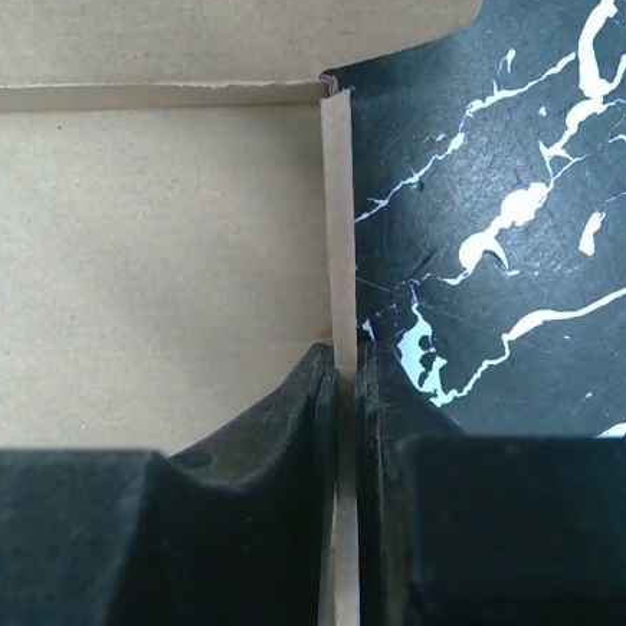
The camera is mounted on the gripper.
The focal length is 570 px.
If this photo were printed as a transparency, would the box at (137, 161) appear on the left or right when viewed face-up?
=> left
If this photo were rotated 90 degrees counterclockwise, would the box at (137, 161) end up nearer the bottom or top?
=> bottom
